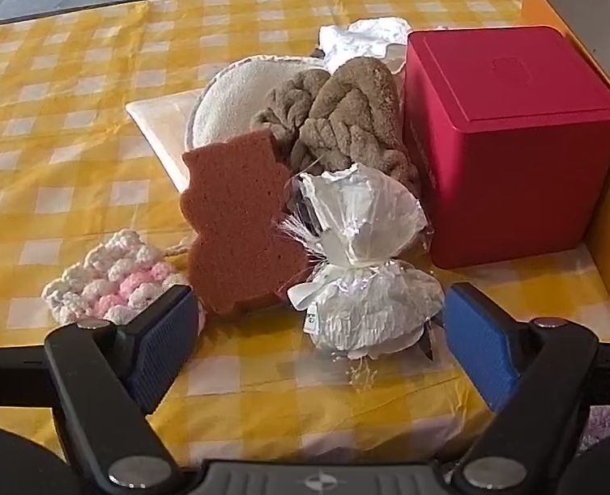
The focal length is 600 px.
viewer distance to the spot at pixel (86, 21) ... 67.3 cm
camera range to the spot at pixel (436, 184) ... 37.1 cm
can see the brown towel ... Yes
